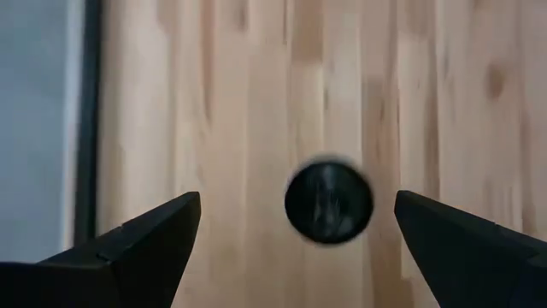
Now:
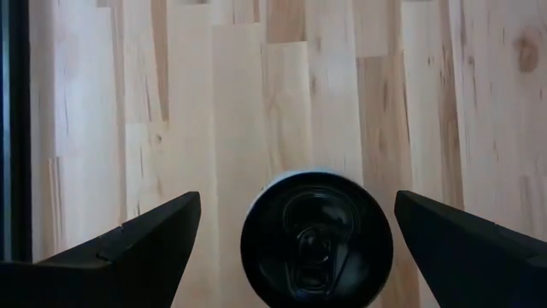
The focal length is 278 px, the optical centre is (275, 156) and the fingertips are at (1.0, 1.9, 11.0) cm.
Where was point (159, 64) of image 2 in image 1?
[205, 76]
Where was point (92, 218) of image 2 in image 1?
[147, 195]
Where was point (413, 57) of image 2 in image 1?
[405, 83]
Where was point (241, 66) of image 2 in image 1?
[270, 79]
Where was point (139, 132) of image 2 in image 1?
[187, 128]
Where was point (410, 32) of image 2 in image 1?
[404, 62]
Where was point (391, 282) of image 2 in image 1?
[376, 251]
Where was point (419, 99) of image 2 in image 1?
[408, 116]
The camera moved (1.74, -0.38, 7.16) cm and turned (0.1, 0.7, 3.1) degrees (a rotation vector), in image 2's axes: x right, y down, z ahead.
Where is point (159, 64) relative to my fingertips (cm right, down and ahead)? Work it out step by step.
In image 1: (205, 76)
Lens distortion: small
With the camera's turn undone = (205, 76) rotated by (-0.1, -0.7, -3.1) degrees = (197, 80)
Disparity in x = 197 - 159 = 38 px
Pixels from centre = 197 - 275 = -78 px
Depth = (focal length * move right - pixels from centre * move ahead) / disparity = (278 * 1.74 - (-78) * 7.16) / 38 = (483.72 - (-558.48)) / 38 = 1042.2 / 38 = 27.4 cm
Right of the camera = (x - centre x) * depth / focal length = (159 - 275) * 27.4 / 278 = -11.4 cm
Down from the camera = (y - centre y) * depth / focal length = (64 - 156) * 27.4 / 278 = -9.1 cm
Offset = (right, down, depth) - fingertips = (-11.4, -9.1, 27.4) - (1.0, 1.9, 11.0) = (-12.4, -11.0, 16.4) cm
If I closed now, would that point be between the fingertips? no
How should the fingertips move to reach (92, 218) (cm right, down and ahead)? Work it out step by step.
In image 1: (147, 195)
Lens distortion: small
With the camera's turn undone = (147, 195) rotated by (-0.1, -0.7, -3.1) degrees = (145, 203)
Disparity in x = 145 - 92 = 53 px
Pixels from centre = 145 - 275 = -130 px
Depth = (focal length * move right - pixels from centre * move ahead) / disparity = (278 * 1.74 - (-130) * 7.16) / 53 = (483.72 - (-930.8)) / 53 = 1414.52 / 53 = 26.7 cm
Right of the camera: about -17.7 cm
Down from the camera: about 6.1 cm
Offset = (right, down, depth) - fingertips = (-17.7, 6.1, 26.7) - (1.0, 1.9, 11.0) = (-18.7, 4.2, 15.7) cm
If I closed now, would that point be between the fingertips? no
